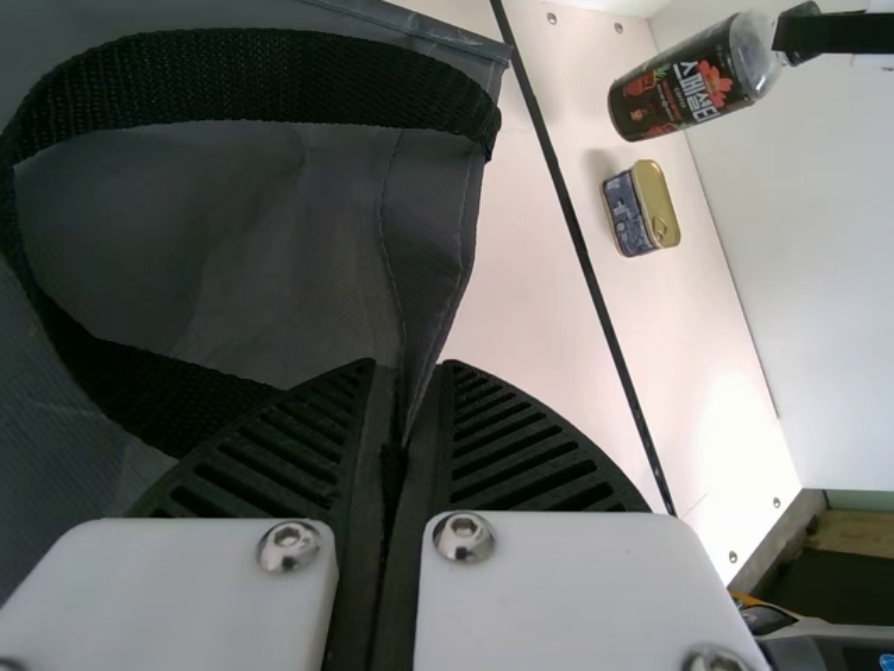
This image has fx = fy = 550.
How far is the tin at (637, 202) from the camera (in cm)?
58.9
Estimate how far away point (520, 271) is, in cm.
52.0
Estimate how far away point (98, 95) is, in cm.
18.5
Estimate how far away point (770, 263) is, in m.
0.733
